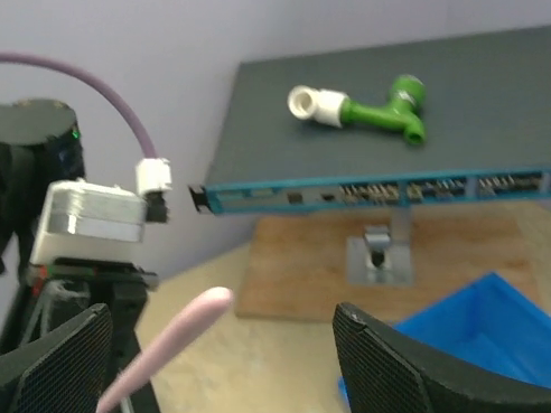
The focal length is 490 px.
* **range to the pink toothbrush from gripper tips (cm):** 3.4
